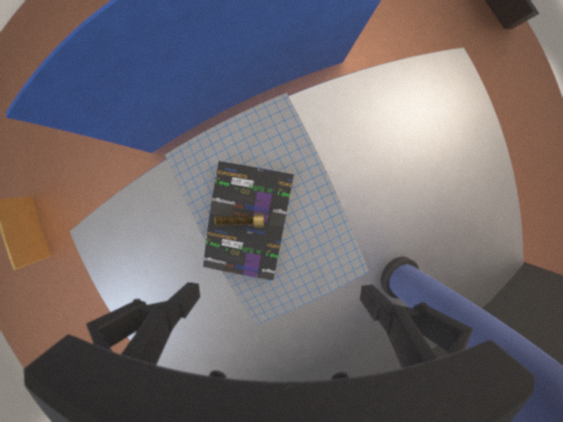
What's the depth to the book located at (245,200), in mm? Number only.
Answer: 395
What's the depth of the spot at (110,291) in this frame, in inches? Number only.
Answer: 16.4
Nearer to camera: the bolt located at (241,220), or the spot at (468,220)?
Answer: bolt located at (241,220)
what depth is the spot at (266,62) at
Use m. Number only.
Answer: 0.804
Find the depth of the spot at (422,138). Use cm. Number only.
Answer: 41.3
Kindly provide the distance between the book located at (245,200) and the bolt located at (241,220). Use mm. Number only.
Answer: 37
